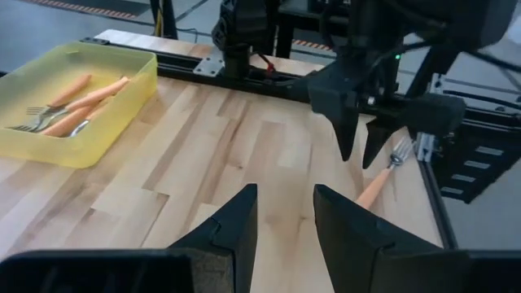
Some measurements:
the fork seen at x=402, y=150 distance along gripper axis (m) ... 0.335
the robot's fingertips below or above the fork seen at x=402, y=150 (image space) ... below
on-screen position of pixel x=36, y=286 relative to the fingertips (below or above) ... below
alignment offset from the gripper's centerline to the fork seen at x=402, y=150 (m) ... 0.233 to the right / 0.103 down
